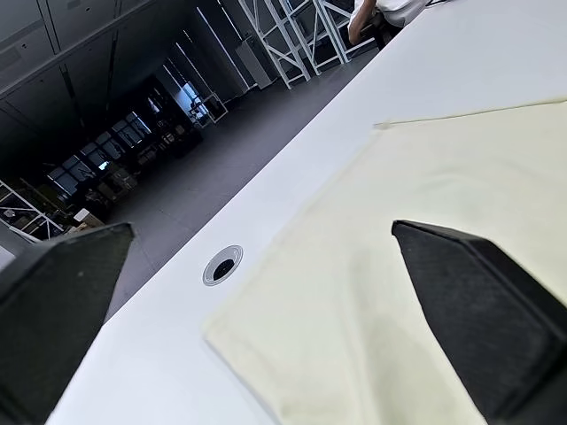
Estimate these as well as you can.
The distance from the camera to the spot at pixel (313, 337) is 19.1 cm.
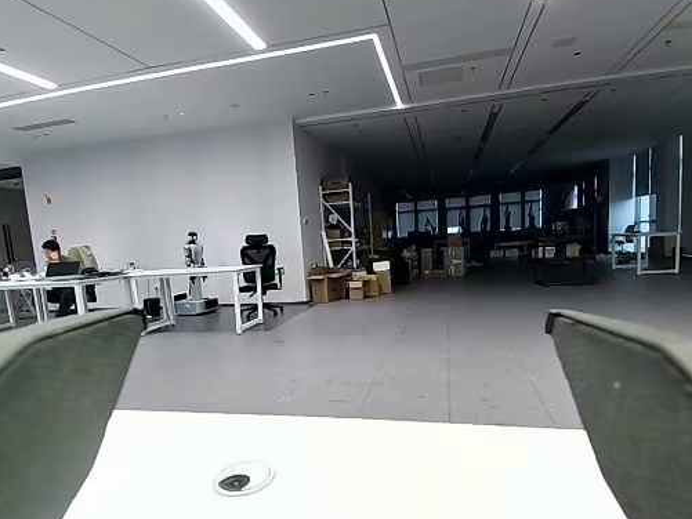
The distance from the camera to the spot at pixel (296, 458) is 42.3 cm.
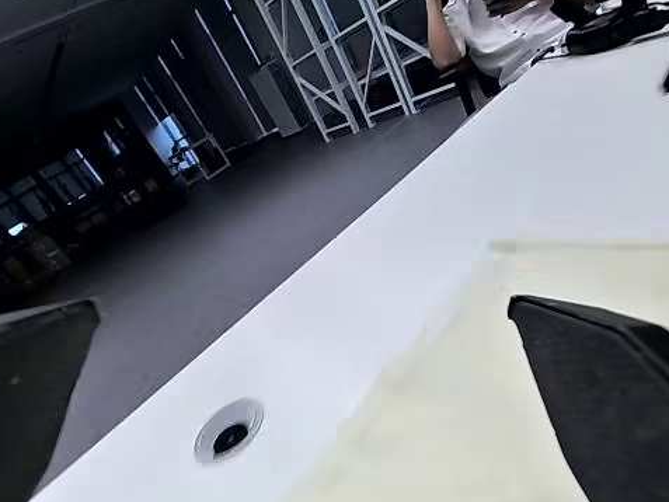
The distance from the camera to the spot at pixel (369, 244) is 52.4 cm.
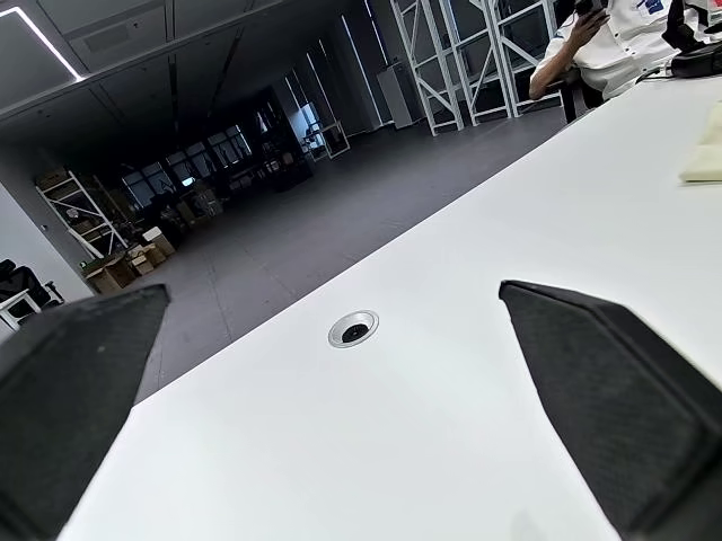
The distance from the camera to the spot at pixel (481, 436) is 22.0 cm.
